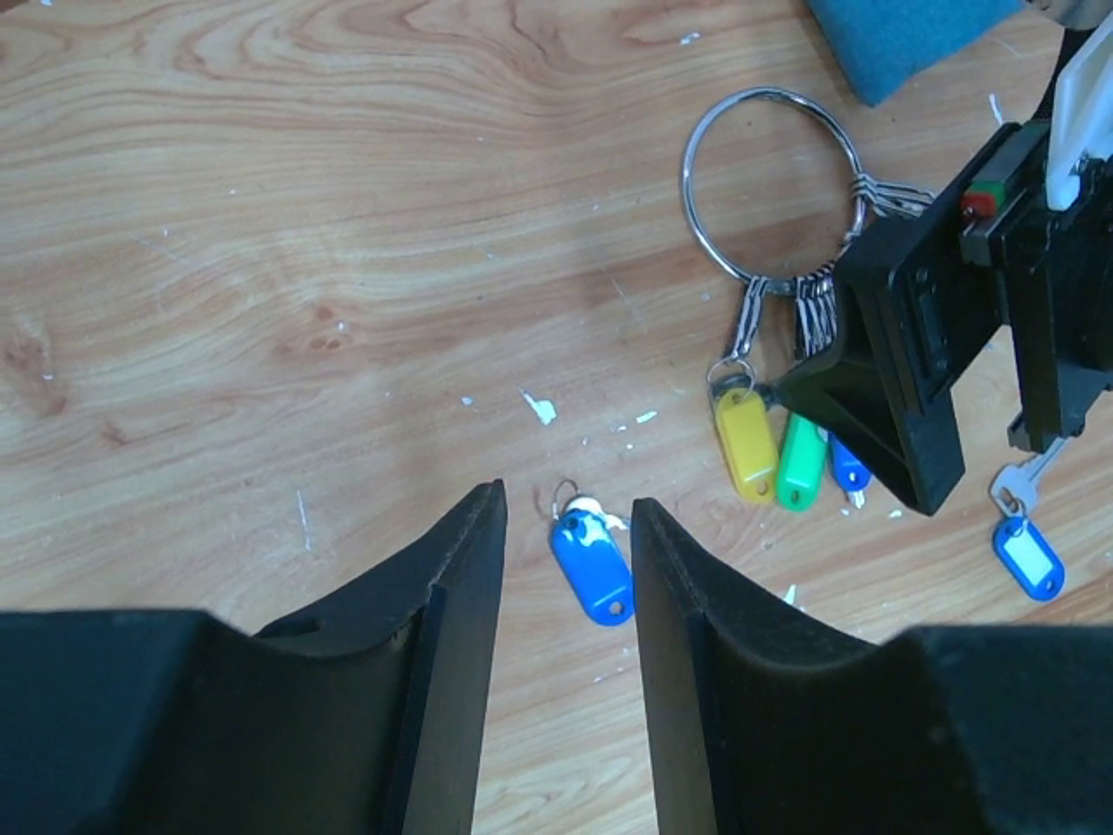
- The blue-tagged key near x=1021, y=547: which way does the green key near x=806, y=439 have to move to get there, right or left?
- Right.
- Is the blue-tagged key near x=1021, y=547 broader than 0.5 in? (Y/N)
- Y.
